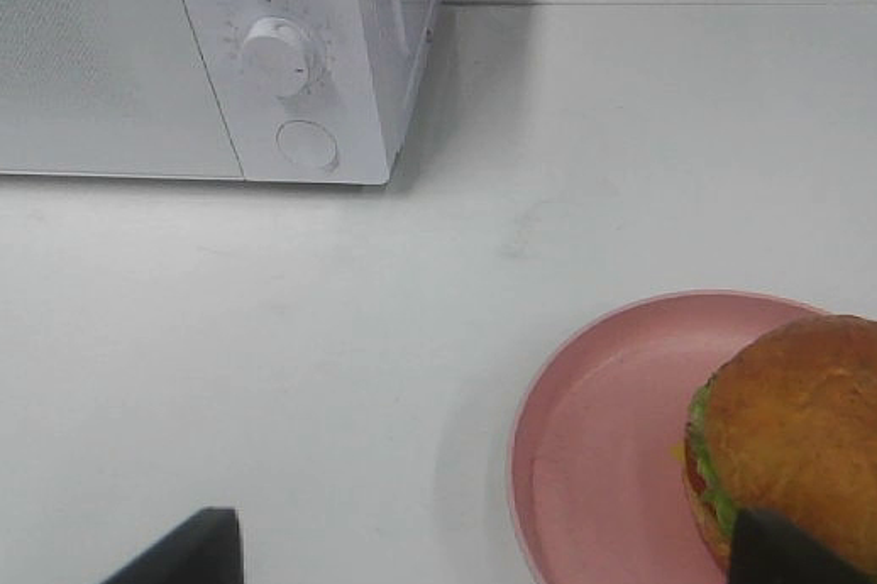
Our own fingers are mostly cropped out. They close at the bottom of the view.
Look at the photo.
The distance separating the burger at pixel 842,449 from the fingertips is 222 mm.
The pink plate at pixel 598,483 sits 285 mm from the gripper's fingertips.
